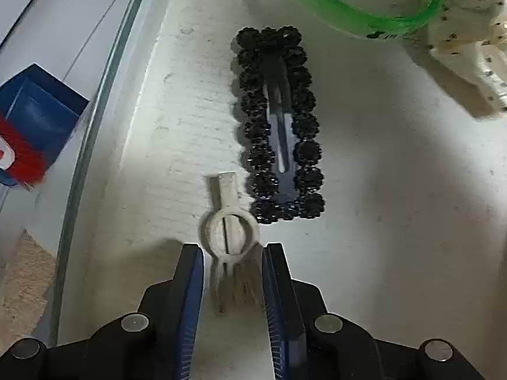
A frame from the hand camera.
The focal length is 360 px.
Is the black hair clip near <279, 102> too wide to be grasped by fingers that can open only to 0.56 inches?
Yep
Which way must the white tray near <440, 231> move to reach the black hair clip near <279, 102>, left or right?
Left
